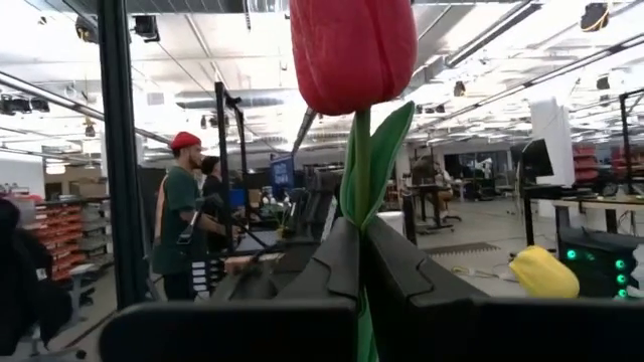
**Question:** the surface at (213, 251) vs the red tulip at (352, 50), which is further away
**Answer:** the surface at (213, 251)

**Question:** Does the camera see the surface at (210, 257) at a greater distance than the surface at (17, 117)? Answer yes or no.
**Answer:** no

**Question:** Find the distance between the surface at (430, 280) and the camera. [feet]
**Answer:** approx. 0.2 feet

**Question:** How far does the surface at (493, 143) lie from the point of view of this shot? [feet]
**Answer:** approx. 18.7 feet

**Question:** Which one is more in the foreground, the surface at (128, 142) or the surface at (538, 183)?
**Answer:** the surface at (128, 142)

**Question:** Tell me the distance between the red tulip at (352, 50) and the surface at (213, 251). [feet]
**Answer:** approx. 7.1 feet

